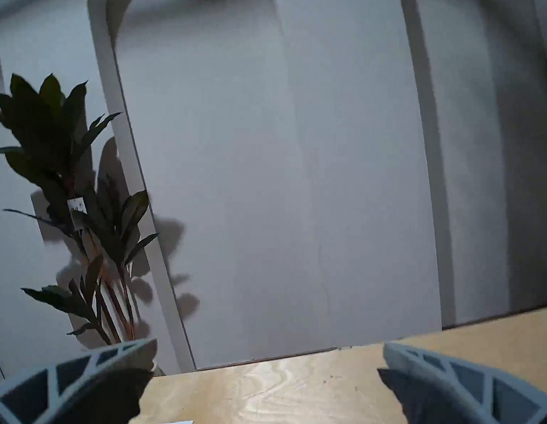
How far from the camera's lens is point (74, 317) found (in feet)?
5.334

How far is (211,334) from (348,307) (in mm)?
743

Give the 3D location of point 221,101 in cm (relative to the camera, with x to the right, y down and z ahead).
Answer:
(-24.2, -51.9, 165.4)

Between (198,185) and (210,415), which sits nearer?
(210,415)

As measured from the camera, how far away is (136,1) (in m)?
1.602

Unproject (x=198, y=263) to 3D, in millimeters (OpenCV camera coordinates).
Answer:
(-382, 257, 1755)

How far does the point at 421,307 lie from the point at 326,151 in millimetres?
847

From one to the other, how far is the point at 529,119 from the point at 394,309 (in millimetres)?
1161

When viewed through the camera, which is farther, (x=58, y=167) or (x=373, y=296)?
(x=373, y=296)

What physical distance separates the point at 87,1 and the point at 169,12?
372mm

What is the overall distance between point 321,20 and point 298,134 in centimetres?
49.0

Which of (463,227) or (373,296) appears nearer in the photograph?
(373,296)

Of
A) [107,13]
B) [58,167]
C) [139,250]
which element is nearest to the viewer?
[58,167]

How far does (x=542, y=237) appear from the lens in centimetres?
168.2

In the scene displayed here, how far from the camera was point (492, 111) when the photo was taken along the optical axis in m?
1.622

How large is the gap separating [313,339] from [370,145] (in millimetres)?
1016

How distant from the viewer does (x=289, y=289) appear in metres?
1.753

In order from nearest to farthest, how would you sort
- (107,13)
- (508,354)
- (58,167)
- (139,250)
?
(508,354) → (58,167) → (139,250) → (107,13)

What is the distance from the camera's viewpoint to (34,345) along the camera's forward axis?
72.10 inches

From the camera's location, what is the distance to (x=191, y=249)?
68.77 inches

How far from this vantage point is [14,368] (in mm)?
1867

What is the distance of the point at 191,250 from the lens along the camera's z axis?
1748 mm

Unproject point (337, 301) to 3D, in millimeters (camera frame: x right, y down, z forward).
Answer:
(301, 412, 1588)
